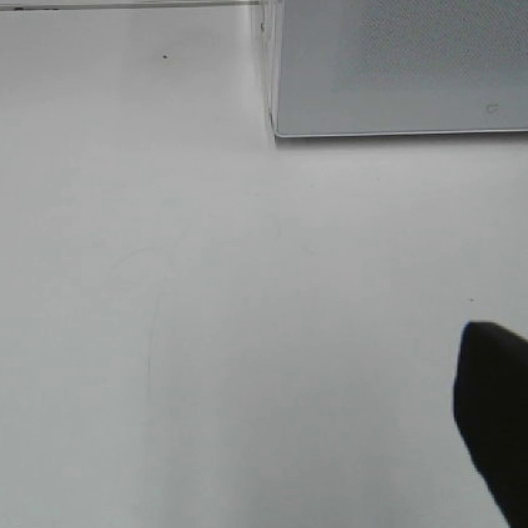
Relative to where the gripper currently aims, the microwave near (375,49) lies 5 inches to the right and 2 inches up.
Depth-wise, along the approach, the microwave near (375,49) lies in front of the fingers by 15 inches.
